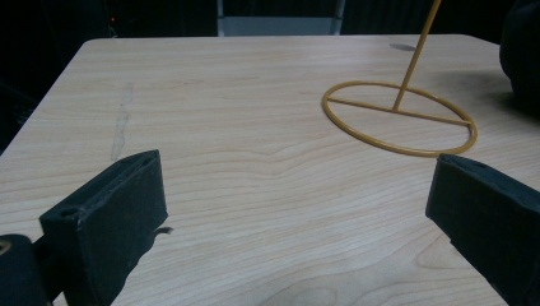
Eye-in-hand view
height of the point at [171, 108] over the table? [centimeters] 0.0 cm
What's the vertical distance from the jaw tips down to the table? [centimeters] 6.7 cm
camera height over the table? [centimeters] 14.0 cm
